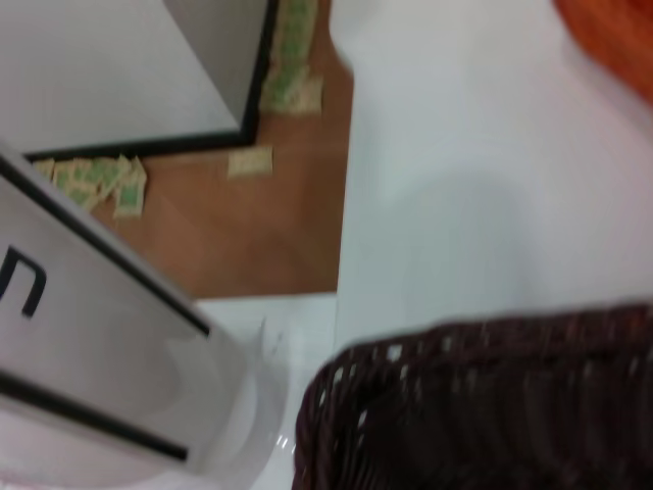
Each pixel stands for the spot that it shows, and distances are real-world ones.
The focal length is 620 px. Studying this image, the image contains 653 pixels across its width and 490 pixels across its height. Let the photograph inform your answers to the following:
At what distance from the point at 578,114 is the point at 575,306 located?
4.75 inches

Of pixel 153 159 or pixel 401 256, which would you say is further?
pixel 153 159

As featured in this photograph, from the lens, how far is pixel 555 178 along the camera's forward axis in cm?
34.9

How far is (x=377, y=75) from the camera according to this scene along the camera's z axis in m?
0.425

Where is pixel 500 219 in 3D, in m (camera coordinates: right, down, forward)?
(0.093, -0.015, 0.347)

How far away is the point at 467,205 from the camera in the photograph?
0.357m

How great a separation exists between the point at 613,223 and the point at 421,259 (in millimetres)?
101

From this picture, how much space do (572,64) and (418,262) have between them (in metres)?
0.159

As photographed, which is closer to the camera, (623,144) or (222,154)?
(623,144)

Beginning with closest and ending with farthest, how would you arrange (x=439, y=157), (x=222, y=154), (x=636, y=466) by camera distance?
(x=636, y=466) < (x=439, y=157) < (x=222, y=154)

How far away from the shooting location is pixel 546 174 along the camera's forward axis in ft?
1.156

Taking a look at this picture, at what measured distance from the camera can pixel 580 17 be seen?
15.05 inches

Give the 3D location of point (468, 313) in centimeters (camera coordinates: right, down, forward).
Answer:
(7.2, 3.6, 32.7)

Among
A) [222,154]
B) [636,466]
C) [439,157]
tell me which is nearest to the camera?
[636,466]

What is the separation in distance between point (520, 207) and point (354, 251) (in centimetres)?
9.7

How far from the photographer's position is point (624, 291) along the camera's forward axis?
1.017ft

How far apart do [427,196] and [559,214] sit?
0.245 feet

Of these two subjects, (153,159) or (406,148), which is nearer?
(406,148)

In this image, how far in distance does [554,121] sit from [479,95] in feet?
0.167

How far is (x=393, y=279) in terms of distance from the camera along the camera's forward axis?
349 millimetres

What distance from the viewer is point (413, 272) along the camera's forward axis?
1.140 ft

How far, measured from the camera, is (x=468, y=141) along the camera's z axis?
37.8 cm

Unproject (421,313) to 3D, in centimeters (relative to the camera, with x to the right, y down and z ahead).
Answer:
(4.8, 3.7, 33.5)
